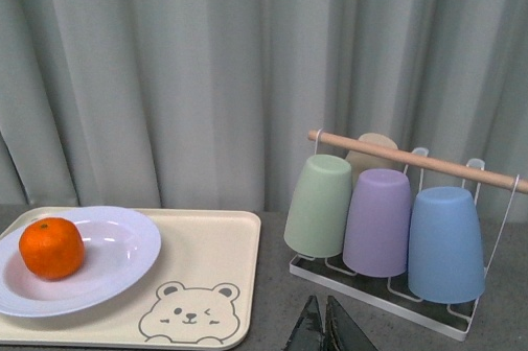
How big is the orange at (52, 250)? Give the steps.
Real span: about 8.0 cm
Opposite edges: (38, 220), (65, 275)
Span in pixels = sqrt((65 - 38)^2 + (275 - 220)^2) = 61 px
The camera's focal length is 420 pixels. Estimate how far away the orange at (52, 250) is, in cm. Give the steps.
Distance = focal length * real span / span in pixels = 420 * 8.0 / 61 = 55.1 cm
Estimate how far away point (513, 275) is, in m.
0.568
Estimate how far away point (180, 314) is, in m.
0.497
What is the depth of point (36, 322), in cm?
48.5
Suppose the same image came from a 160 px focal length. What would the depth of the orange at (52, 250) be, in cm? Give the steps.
Distance = focal length * real span / span in pixels = 160 * 8.0 / 61 = 21.0 cm
